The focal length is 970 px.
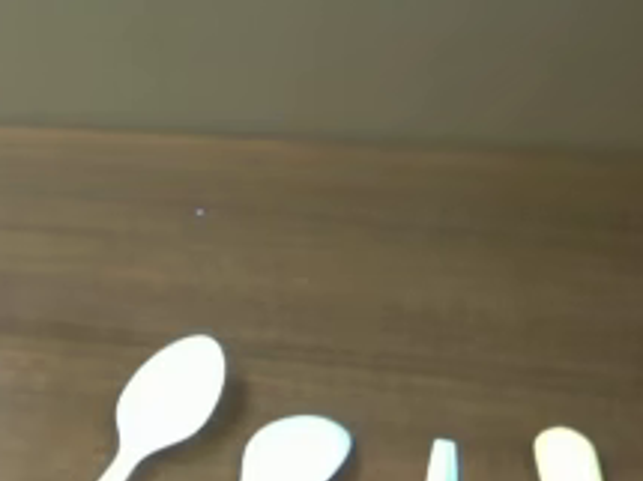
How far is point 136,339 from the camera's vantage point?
43.3 cm

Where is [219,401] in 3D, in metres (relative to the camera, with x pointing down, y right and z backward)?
(0.066, -0.043, -0.401)

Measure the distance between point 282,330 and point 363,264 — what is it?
0.073 meters

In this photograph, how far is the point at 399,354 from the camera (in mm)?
439

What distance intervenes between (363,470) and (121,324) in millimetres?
134

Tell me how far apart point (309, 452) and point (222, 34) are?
314 millimetres

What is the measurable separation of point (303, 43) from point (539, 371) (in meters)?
0.266

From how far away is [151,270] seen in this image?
1.589 ft

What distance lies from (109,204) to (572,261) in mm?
249

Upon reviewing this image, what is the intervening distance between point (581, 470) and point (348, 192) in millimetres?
235

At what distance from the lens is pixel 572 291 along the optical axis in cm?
49.6

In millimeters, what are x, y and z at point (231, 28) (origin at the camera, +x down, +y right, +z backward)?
(-133, -57, -600)

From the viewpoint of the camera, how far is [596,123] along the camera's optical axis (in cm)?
63.7

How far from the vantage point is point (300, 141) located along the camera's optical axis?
63.2cm

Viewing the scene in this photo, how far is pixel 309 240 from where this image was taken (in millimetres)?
520

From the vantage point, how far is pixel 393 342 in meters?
0.448

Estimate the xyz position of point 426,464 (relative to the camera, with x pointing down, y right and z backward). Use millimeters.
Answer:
(83, 37, -380)

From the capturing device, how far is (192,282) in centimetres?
47.6
